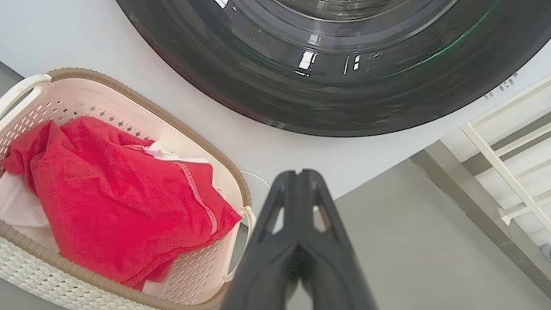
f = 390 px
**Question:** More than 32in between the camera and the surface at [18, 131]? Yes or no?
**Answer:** no

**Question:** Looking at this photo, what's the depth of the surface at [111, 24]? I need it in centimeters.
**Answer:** I'd estimate 43.3cm.

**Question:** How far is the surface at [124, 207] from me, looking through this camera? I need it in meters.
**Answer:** Somewhere near 0.422m.

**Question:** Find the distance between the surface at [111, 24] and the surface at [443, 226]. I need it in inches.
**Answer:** The distance is about 48.0in.

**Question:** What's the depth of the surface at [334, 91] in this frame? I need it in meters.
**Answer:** 0.414m from the camera.

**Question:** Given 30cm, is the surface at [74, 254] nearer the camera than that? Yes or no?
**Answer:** no

